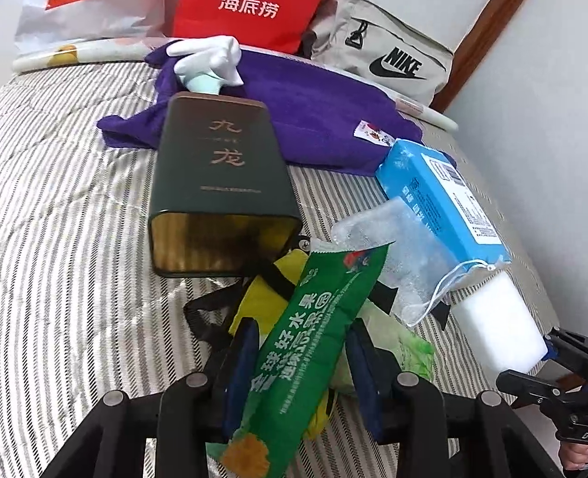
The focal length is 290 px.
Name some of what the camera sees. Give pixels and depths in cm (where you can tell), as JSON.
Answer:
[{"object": "long green printed snack packet", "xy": [308, 358], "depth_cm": 10.2}, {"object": "striped bed cover", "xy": [53, 256]}, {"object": "yellow pouch", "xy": [261, 298], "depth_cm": 15.7}]

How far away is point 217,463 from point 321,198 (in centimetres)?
22.3

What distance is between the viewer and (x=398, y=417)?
0.210ft

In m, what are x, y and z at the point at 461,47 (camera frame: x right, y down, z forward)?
(0.472, -0.562, 0.578)

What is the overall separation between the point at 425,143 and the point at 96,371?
0.555 m

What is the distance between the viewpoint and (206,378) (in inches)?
2.90

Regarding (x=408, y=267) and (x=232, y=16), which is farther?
(x=232, y=16)

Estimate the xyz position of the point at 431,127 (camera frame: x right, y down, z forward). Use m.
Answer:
(0.310, -0.257, 0.558)

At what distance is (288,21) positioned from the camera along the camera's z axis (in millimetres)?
382

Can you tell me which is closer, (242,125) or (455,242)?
(242,125)

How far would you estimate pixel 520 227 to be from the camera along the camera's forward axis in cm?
54.6

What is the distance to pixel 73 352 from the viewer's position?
0.378 ft

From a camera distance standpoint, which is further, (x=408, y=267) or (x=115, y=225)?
(x=408, y=267)

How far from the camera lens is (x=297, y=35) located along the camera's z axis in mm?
411

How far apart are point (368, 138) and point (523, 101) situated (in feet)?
1.799

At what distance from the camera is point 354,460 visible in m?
0.135

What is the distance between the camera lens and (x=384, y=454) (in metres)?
0.141

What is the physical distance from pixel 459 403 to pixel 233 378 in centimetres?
6.9
